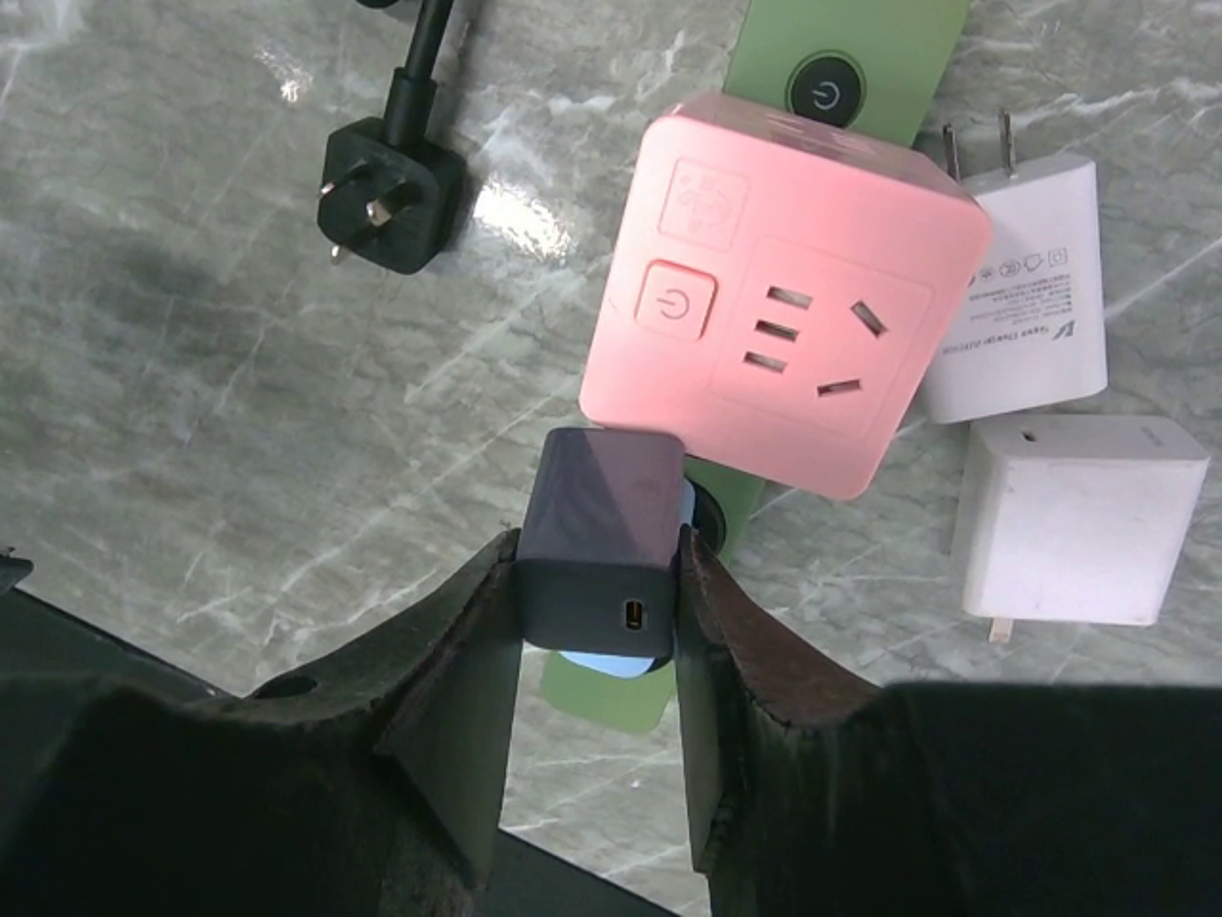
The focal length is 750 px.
Operator: Which vertical edge of the picture, right or left, is furthest from the strip at <850, 58>?
Robot: Left
Operator: In a coordinate system for this image where y increases upward, would the dark grey charger at <602, 545> get a higher y value than the strip at <850, 58>?
Robot: No
Operator: Suppose the picture is reflected across a vertical line. Would the dark grey charger at <602, 545> then sit to the right or left of the strip at <850, 58>?
Robot: Right
